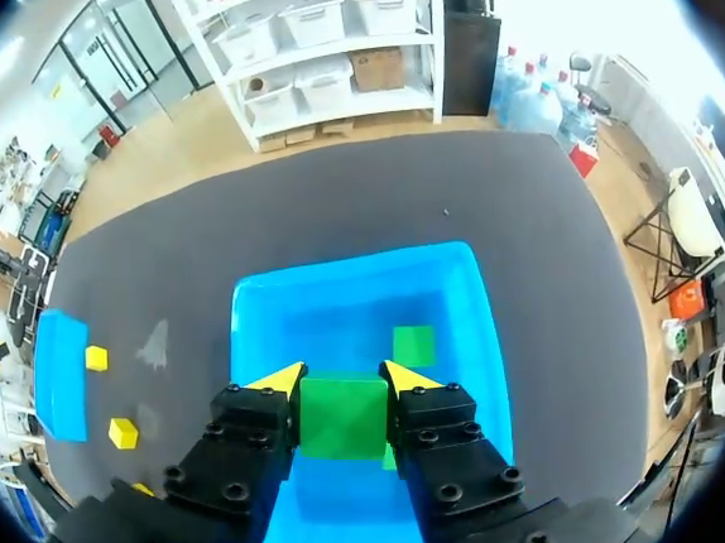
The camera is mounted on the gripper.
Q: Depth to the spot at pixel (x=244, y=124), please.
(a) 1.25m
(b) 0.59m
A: a
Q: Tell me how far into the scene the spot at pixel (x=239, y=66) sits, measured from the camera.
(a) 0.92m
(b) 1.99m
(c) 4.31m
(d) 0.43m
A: a
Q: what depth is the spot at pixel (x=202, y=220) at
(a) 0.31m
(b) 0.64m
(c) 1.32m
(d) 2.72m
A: a
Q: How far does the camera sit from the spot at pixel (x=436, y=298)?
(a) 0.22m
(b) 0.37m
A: a
